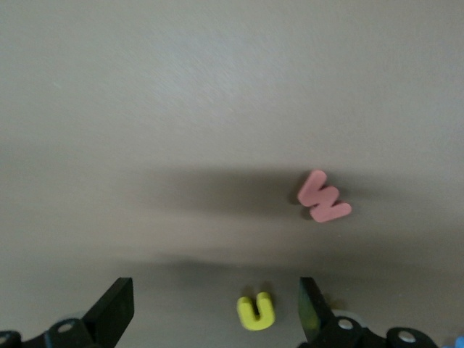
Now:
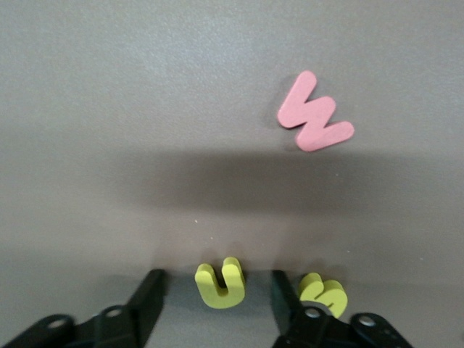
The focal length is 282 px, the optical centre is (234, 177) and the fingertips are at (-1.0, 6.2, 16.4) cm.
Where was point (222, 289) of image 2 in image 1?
[256, 316]
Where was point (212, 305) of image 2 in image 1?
[249, 328]
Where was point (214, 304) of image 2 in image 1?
[250, 327]
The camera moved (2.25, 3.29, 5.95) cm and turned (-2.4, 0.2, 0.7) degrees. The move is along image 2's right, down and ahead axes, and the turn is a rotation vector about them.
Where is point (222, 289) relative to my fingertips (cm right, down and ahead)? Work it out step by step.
In image 1: (256, 316)
Lens distortion: small
Corrected for the turn = (256, 316) rotated by (2.4, -0.2, -0.7) degrees = (256, 301)
Disparity in x = 256 − 222 = 34 px
Pixels from centre = 256 − 234 = 22 px
Depth = (focal length × move right − pixels from centre × move ahead) / disparity = (282 × 2.25 − 22 × 5.95) / 34 = (634.5 − 130.9) / 34 = 503.6 / 34 = 14.8 cm
Right of the camera = (x − centre x) × depth / focal length = (222 − 234) × 14.8 / 282 = -0.6 cm
Down from the camera = (y − centre y) × depth / focal length = (289 − 177) × 14.8 / 282 = 5.9 cm
Offset = (right, down, depth) − fingertips = (-0.6, 5.9, 14.8) − (-1.0, 6.2, 16.4) = (0.4, -0.3, -1.6) cm
Between the fingers? yes
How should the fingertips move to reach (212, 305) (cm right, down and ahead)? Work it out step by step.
In image 1: (249, 328)
Lens distortion: small
Corrected for the turn = (249, 328) rotated by (2.4, -0.2, -0.7) degrees = (249, 313)
Disparity in x = 249 − 212 = 37 px
Pixels from centre = 249 − 234 = 15 px
Depth = (focal length × move right − pixels from centre × move ahead) / disparity = (282 × 2.25 − 15 × 5.95) / 37 = (634.5 − 89.25) / 37 = 545.25 / 37 = 14.7 cm
Right of the camera = (x − centre x) × depth / focal length = (212 − 234) × 14.7 / 282 = -1.1 cm
Down from the camera = (y − centre y) × depth / focal length = (305 − 177) × 14.7 / 282 = 6.7 cm
Offset = (right, down, depth) − fingertips = (-1.1, 6.7, 14.7) − (-1.0, 6.2, 16.4) = (-0.1, 0.5, -1.7) cm
Between the fingers? yes
